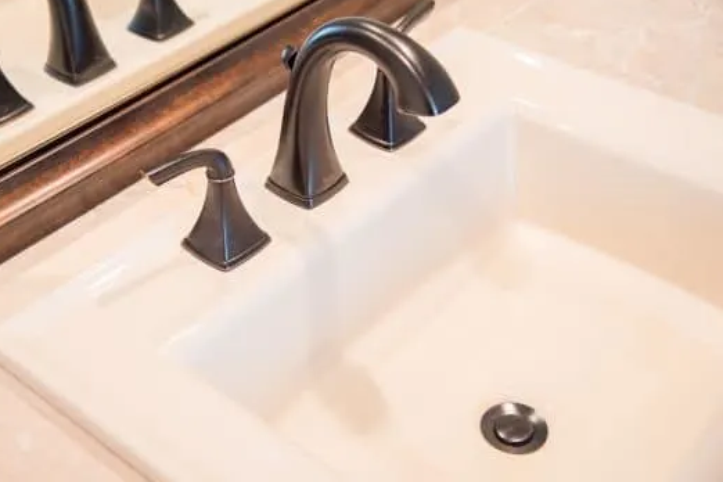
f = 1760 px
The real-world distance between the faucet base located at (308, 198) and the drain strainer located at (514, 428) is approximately 0.28 metres.
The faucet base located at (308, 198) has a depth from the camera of 1.60 metres.
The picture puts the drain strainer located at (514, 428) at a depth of 1.57 metres.
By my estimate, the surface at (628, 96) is 1.74 metres from the camera.
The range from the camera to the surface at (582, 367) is 1.63 metres.
